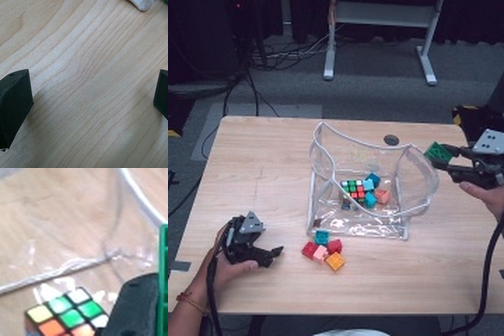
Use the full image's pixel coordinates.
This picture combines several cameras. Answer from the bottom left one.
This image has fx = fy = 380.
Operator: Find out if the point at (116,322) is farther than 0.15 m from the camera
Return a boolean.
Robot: false
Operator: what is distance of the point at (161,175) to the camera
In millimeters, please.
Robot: 627 mm
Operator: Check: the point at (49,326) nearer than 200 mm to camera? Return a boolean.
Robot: false
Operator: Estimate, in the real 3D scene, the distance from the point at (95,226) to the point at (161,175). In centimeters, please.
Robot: 18.5 cm
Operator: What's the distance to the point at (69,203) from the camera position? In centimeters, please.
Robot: 53.8 cm
